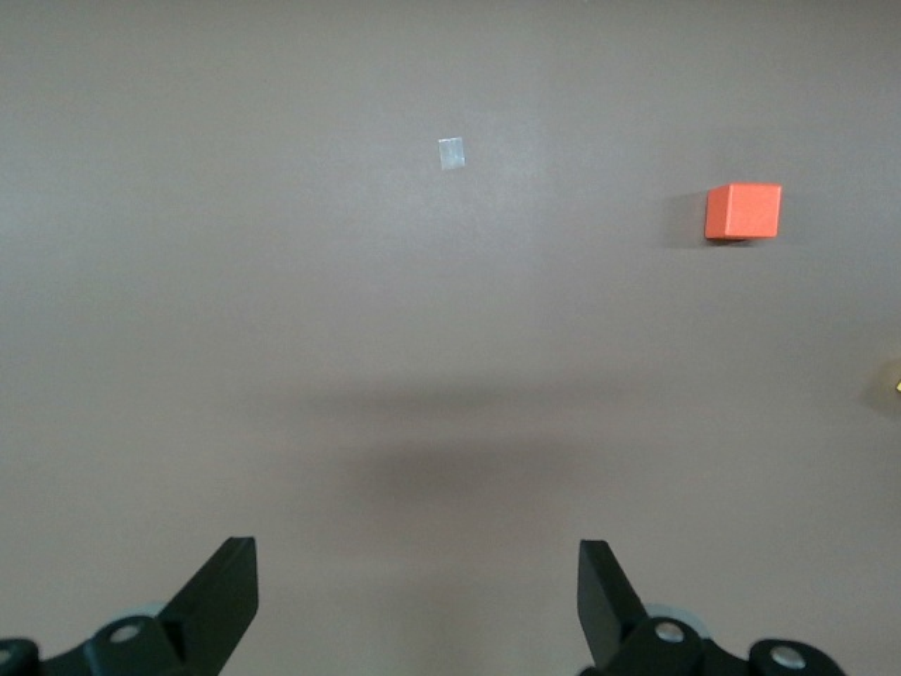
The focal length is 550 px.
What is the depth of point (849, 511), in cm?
60.1
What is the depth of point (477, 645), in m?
0.633
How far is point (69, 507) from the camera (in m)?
0.619
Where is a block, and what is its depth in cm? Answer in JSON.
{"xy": [742, 210], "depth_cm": 52.0}
